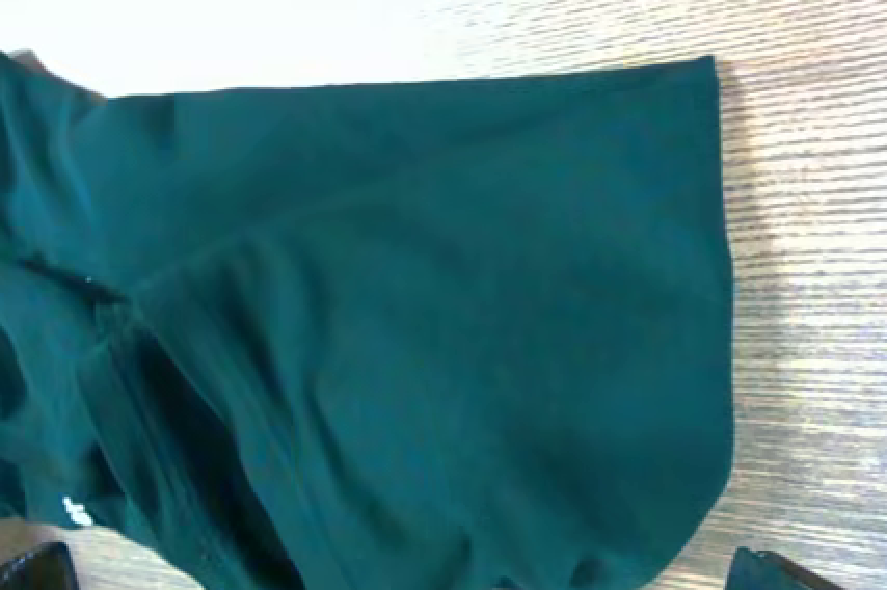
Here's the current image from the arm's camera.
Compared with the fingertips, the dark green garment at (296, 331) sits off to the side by 0.04 meters left.
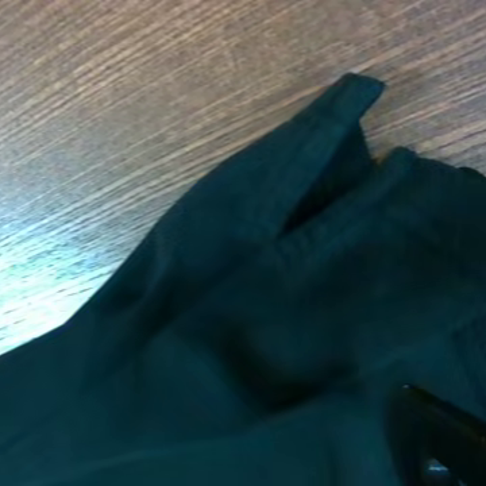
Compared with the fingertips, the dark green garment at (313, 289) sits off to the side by 0.04 meters right.
